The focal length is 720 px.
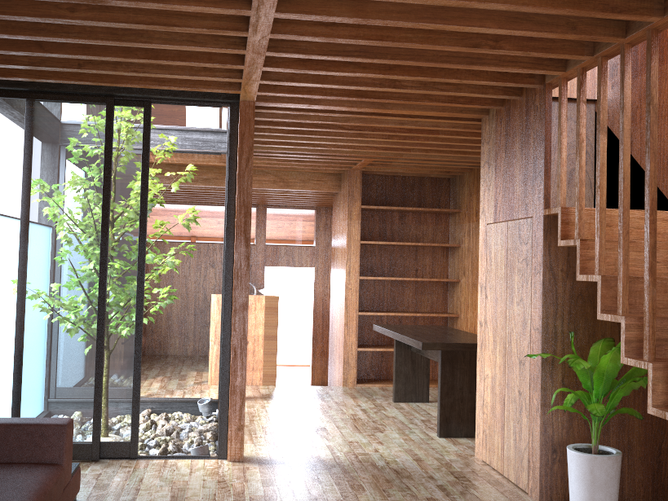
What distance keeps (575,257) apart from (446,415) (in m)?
1.90

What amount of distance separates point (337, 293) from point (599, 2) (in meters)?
5.51

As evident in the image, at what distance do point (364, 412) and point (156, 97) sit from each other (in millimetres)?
3246

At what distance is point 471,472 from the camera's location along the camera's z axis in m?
4.51

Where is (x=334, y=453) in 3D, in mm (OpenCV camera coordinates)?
(4, 1356, 4857)

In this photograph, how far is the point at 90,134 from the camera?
177 inches

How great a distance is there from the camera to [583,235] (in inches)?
146

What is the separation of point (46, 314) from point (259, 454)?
5.34 feet

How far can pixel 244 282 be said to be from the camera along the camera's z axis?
4.59m

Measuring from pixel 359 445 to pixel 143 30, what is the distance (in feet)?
10.3

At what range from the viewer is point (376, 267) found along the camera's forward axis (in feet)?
26.6

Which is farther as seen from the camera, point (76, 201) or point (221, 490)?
point (76, 201)

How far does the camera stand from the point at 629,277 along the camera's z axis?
3.42 meters

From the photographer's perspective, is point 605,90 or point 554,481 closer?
point 605,90

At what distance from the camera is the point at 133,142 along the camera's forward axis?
4.58m

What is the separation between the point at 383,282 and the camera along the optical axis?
812 centimetres

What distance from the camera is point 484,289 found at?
191 inches

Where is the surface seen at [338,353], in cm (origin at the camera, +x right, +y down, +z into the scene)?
(5, 112, 790)

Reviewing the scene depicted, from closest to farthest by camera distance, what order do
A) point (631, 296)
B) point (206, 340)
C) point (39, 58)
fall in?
point (631, 296)
point (39, 58)
point (206, 340)

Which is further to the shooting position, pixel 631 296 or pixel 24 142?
pixel 24 142

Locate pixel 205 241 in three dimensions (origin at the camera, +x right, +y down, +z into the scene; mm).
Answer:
(-1774, -125, 9968)

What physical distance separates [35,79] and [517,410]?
11.2ft

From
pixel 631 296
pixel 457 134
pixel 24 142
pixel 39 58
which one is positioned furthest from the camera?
pixel 457 134
